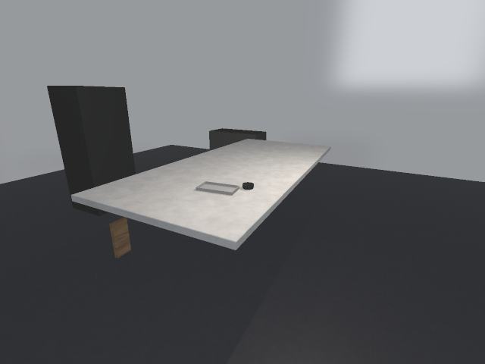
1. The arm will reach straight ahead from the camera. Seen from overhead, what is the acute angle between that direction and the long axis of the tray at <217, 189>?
Approximately 71°.
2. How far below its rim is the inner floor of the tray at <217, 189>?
Approximately 1 centimeter.
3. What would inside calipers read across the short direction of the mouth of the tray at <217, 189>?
Approximately 9 centimeters.
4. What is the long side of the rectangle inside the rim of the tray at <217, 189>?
Approximately 17 centimeters.
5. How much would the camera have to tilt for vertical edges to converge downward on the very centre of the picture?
Approximately 71°.
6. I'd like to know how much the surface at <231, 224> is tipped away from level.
Approximately 0°.
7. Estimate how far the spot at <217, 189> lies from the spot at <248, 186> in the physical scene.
Approximately 14 centimeters.
